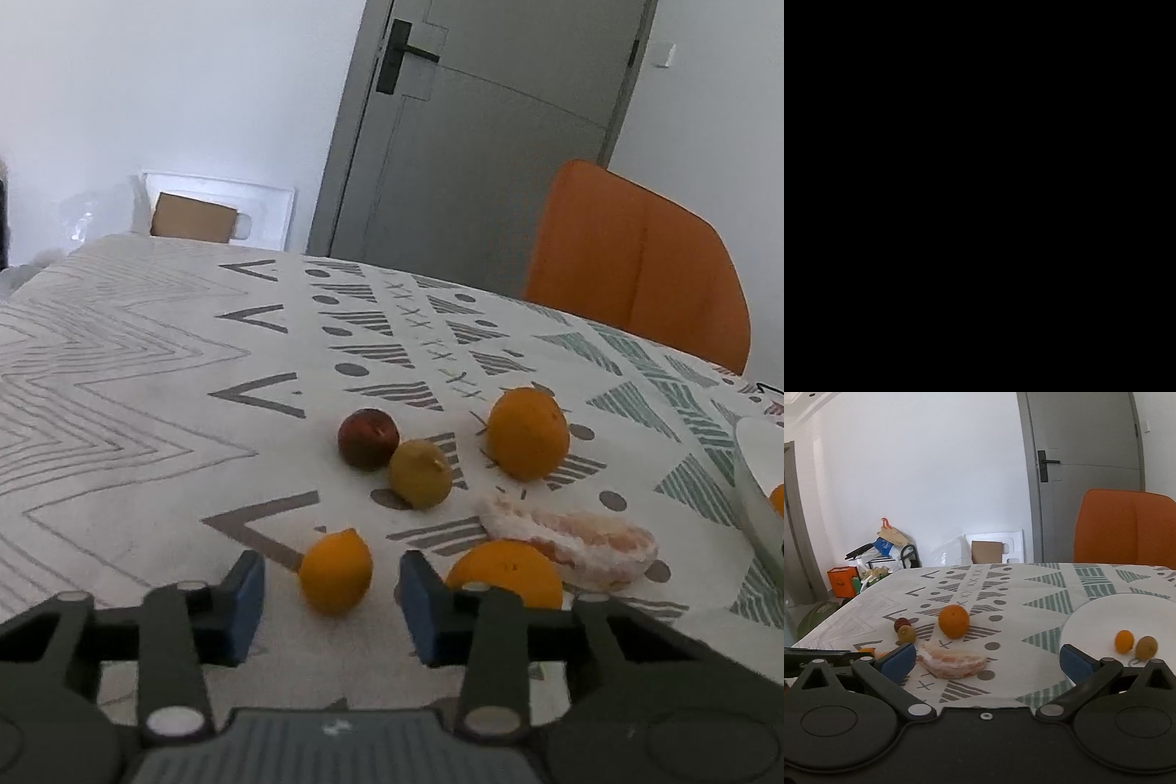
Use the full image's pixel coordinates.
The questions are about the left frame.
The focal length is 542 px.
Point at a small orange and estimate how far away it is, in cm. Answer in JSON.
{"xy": [336, 573], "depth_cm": 15.5}
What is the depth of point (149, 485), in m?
0.190
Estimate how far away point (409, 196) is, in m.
1.528
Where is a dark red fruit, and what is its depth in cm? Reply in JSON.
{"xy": [368, 439], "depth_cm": 22.1}
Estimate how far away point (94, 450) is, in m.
0.197
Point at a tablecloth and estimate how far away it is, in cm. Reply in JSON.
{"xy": [51, 401], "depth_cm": 21.6}
